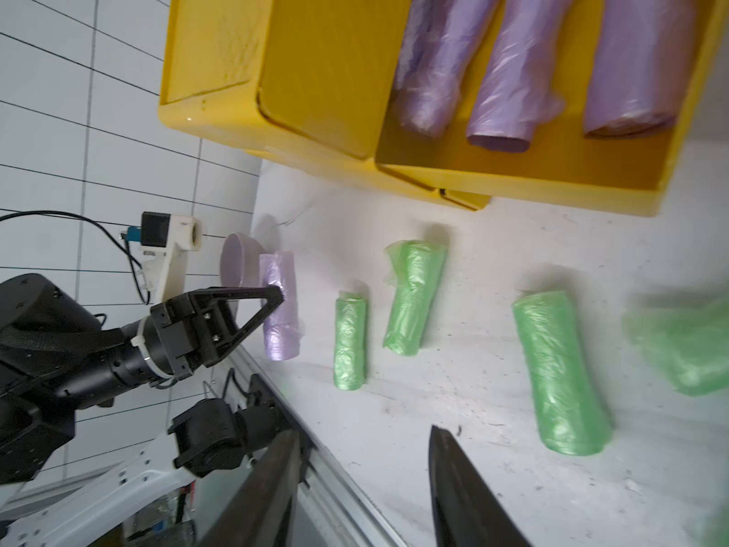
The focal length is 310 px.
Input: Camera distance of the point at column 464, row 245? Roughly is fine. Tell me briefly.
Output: Estimated at 30 cm.
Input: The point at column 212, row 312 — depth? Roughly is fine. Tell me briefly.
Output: Looks like 29 cm.
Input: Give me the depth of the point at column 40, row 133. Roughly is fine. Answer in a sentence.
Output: It's 46 cm away.
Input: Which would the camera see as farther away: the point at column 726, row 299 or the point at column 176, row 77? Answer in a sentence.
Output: The point at column 176, row 77 is the more distant one.
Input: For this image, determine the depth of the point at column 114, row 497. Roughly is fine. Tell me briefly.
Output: 38 cm or so.
